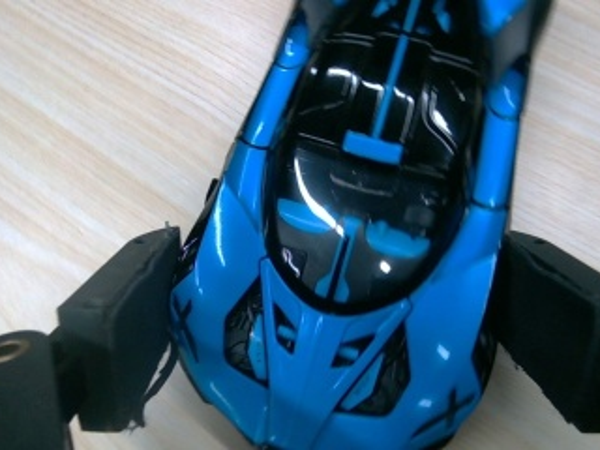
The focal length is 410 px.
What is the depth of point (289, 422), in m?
0.076
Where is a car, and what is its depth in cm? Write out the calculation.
Pixel: (338, 263)
Edges: (209, 192), (502, 239)
Span in the image = √((502 - 209)² + (239 - 192)²) = 297 px
True span ≈ 5.8 cm
Depth = focal length × true span / span in the image = 410 × 5.8 / 297 = 8.0 cm
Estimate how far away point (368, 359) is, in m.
0.075
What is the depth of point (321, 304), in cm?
7.7
